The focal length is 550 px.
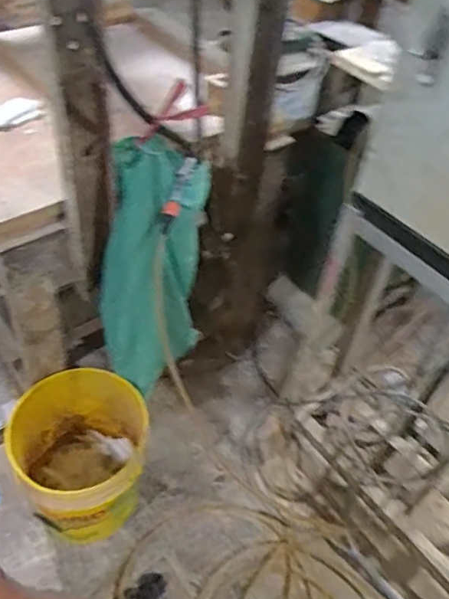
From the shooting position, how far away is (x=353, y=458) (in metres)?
1.492

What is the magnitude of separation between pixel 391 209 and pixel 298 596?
1005 mm

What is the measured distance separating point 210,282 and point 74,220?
79.9 centimetres

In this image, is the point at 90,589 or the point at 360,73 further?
the point at 360,73

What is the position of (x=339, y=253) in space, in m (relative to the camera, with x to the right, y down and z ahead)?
(0.235, -0.095, 1.141)

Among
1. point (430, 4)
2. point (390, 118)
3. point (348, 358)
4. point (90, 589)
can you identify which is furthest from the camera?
point (348, 358)

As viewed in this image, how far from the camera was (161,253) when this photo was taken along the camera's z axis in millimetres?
1101

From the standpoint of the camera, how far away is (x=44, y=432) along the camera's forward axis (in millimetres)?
1470

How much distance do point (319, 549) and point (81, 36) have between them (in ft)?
4.378

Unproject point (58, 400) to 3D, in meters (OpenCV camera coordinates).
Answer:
(-0.416, 0.251, 1.399)

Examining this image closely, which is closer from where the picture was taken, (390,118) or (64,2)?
(64,2)

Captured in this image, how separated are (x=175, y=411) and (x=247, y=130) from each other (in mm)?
935

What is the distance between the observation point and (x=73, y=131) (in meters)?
0.947

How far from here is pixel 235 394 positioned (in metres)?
1.836

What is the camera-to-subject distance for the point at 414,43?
79.0 cm

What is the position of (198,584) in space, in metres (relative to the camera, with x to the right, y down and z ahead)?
(-0.068, 0.709, 1.443)

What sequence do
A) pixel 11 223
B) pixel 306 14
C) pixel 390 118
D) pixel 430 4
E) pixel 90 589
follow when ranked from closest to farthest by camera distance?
1. pixel 430 4
2. pixel 390 118
3. pixel 11 223
4. pixel 90 589
5. pixel 306 14

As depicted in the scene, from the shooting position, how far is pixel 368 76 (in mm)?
1993

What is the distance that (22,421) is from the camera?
1391 mm

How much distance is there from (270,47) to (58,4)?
19.49 inches

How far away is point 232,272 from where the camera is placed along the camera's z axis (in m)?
1.868

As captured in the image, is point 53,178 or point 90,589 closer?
point 53,178

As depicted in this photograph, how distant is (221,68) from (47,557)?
129.5cm
